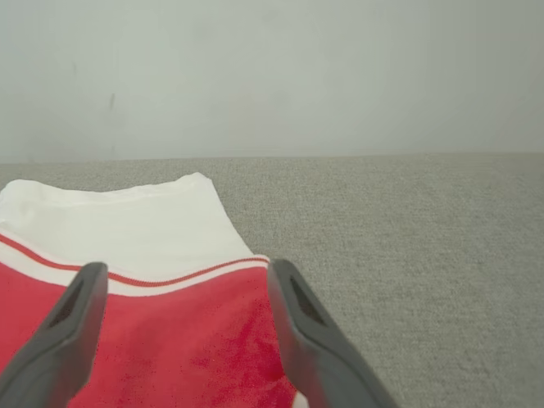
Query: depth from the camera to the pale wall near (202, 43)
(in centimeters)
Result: Around 40.1 cm.
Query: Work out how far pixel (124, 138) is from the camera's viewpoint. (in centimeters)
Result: 44.1 cm or so.
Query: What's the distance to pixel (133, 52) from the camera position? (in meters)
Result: Pixel (133, 52) sits about 0.400 m away.
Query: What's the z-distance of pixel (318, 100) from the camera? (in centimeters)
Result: It's 43.6 cm away.
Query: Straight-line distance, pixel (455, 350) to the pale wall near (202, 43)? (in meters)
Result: It comes to 0.351 m.
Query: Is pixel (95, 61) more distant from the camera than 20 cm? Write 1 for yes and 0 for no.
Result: 1
